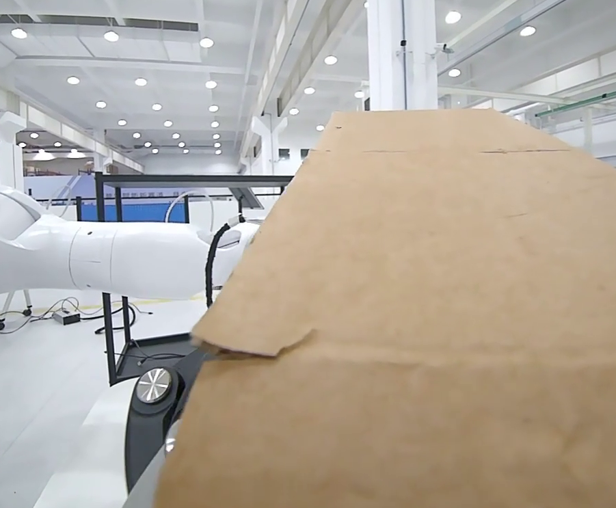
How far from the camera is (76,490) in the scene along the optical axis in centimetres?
33.5

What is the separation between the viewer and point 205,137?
15.063ft

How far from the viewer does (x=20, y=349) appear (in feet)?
7.339

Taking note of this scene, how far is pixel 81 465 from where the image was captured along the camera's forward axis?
366 mm

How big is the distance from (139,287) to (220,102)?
4.869 metres

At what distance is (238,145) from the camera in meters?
4.606

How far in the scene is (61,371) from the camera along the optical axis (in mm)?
1962

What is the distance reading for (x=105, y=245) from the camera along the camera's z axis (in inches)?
14.94

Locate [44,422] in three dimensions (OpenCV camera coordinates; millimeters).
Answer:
(-1193, 754, 1509)

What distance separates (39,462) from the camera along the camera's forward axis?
127.6cm

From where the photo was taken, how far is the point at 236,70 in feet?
15.029

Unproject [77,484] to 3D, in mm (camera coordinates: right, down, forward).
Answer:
(-235, 233, 342)

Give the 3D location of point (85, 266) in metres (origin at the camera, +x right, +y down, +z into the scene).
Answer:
(-0.263, 0.016, 0.383)
